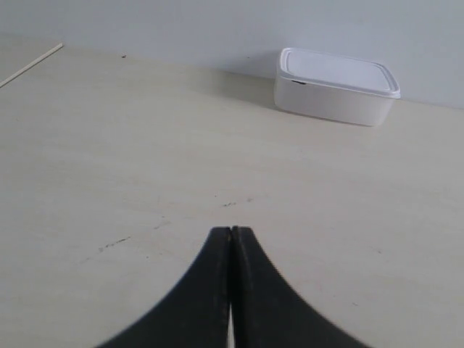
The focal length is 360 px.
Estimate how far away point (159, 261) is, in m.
0.31
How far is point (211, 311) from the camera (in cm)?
6.9
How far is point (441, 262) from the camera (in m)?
0.35
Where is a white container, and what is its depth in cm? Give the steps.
Position in the image: (317, 85)
Endpoints: (276, 77), (396, 99)
Size in pixels = √((396 − 276)² + (99 − 77)²) = 122 px
True size ≈ 17.4 cm
Distance = focal length × true size / size in pixels = 360 × 17.4 / 122 = 51.3 cm
